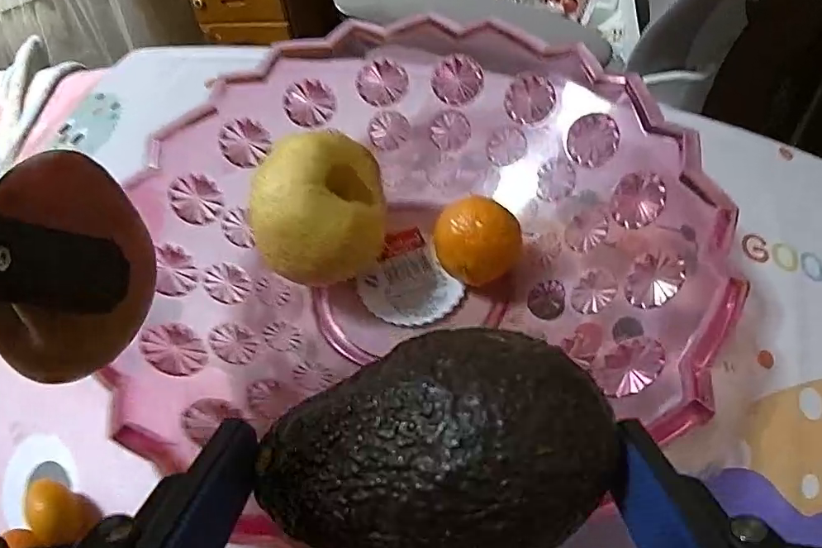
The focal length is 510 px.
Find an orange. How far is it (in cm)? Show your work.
Pixel: (477, 236)
Edge pixels: (444, 208), (508, 272)
Size in pixels = sqrt((508 - 444)^2 + (272 - 208)^2) = 91 px
Physical size ≈ 4.0 cm
Distance from the camera = focal length * physical size / size in pixels = 510 * 4.0 / 91 = 22.4 cm
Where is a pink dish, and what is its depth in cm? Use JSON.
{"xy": [624, 278], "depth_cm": 21.0}
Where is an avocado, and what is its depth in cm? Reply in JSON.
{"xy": [472, 449], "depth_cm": 8.8}
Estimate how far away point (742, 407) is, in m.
0.206
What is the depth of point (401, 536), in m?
0.089
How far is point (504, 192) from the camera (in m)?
0.267
